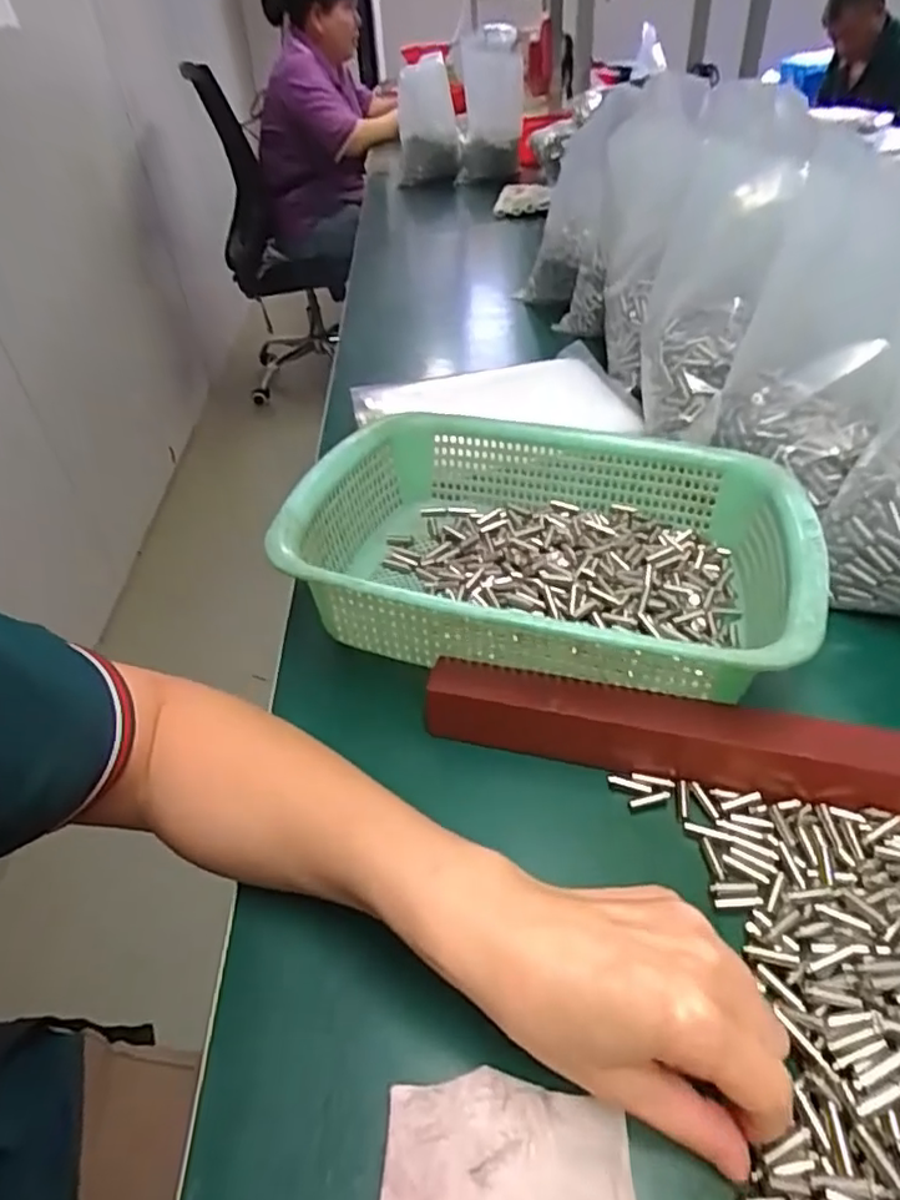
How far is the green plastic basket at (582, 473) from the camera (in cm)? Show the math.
Edge pixels: (271, 525), (830, 593)
Real span ≈ 35.8 cm
Span in pixels = sqrt((830 - 271)^2 + (593 - 525)^2) = 563 px
Focal length ≈ 700 px
Depth = focal length * real span / span in pixels = 700 * 35.8 / 563 = 44.5 cm
